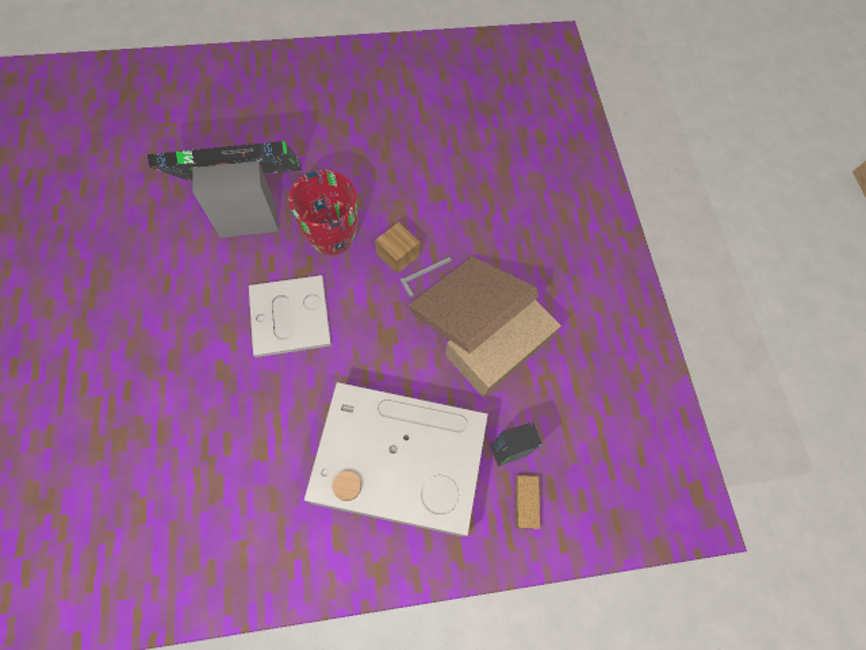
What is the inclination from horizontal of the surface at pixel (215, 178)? 0°.
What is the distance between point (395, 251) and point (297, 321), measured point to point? 17 cm.
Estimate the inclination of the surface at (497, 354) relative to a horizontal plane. 0°.
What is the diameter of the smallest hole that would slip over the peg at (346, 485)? 3 cm.
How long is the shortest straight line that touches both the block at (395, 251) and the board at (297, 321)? 9 cm.
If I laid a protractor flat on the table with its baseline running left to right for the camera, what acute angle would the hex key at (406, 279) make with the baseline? 29°.
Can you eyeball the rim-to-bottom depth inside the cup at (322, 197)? 10 cm.
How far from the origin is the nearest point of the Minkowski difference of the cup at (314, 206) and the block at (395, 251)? 3 cm.
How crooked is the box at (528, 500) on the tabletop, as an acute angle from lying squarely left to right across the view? 87°.
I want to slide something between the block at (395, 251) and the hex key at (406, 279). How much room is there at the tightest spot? 1 cm.
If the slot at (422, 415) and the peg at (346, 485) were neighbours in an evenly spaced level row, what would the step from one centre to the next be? 12 cm.
